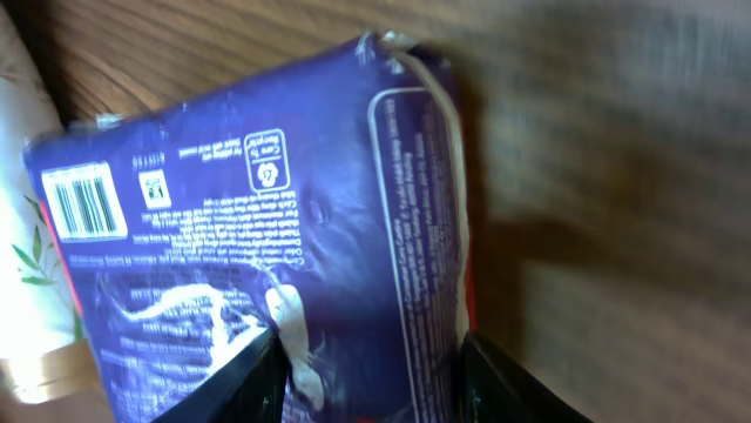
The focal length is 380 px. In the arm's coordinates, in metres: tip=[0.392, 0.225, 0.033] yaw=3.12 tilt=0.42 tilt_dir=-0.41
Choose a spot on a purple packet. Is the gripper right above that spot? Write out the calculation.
Purple packet: pixel (256, 213)
Spot straight below the gripper: (371, 349)
Error right in the picture ≈ -0.025 m
Error up in the picture ≈ 0.035 m
Picture right, in the arm's axes = (cos(yaw), sin(yaw)) = (cos(3.12), sin(3.12)) = (-1.000, 0.022)
Picture up, in the arm's axes = (-sin(yaw), cos(yaw)) = (-0.022, -1.000)
Move = error right * picture right + error up * picture up = -0.025 * (-1.000, 0.022) + 0.035 * (-0.022, -1.000) = (0.024, -0.036) m
New position = tip + move = (0.392, 0.225) + (0.024, -0.036) = (0.416, 0.189) m
Length of the move = sqrt(0.024^2 + (-0.036)^2) = 0.043 m
Lined up (within 0.02 m)? 0.043 >= 0.02, so no
